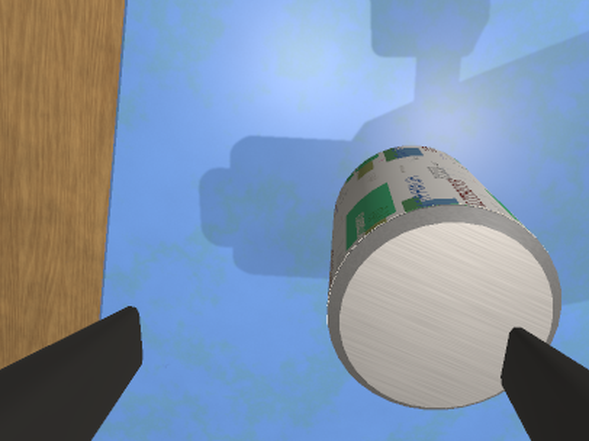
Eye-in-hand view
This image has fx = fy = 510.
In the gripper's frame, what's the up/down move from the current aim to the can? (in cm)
up: 1.0
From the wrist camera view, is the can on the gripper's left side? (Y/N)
N
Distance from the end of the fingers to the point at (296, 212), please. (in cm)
13.6
